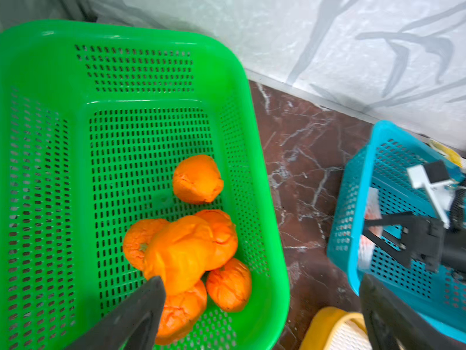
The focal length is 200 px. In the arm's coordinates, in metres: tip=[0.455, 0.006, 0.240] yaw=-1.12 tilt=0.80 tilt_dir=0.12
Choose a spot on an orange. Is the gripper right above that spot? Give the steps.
Orange: at (230, 282)
Where the gripper would land: (220, 255)
Error right in the picture ≈ 0.015 m
Error up in the picture ≈ -0.031 m
Picture right, in the arm's axes = (cos(yaw), sin(yaw)) = (cos(-1.12), sin(-1.12)) = (0.436, -0.900)
Picture up, in the arm's axes = (-sin(yaw), cos(yaw)) = (0.900, 0.436)
Move = error right * picture right + error up * picture up = 0.015 * (0.436, -0.900) + (-0.031) * (0.900, 0.436) = (-0.021, -0.027) m
New position = tip + move = (0.455, 0.006) + (-0.021, -0.027) = (0.434, -0.021) m
Length of the move = sqrt((-0.021)^2 + (-0.027)^2) = 0.034 m
Lined up (within 0.02 m)? 0.034 >= 0.02, so no
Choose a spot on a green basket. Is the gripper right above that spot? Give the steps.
Green basket: at (105, 102)
Where the gripper would land: (220, 255)
Error right in the picture ≈ -0.173 m
Error up in the picture ≈ 0.200 m
Picture right, in the arm's axes = (cos(yaw), sin(yaw)) = (cos(-1.12), sin(-1.12)) = (0.436, -0.900)
Picture up, in the arm's axes = (-sin(yaw), cos(yaw)) = (0.900, 0.436)
Move = error right * picture right + error up * picture up = -0.173 * (0.436, -0.900) + 0.200 * (0.900, 0.436) = (0.105, 0.243) m
New position = tip + move = (0.455, 0.006) + (0.105, 0.243) = (0.560, 0.249) m
Length of the move = sqrt(0.105^2 + 0.243^2) = 0.265 m
Lined up (within 0.02 m)? 0.265 >= 0.02, so no
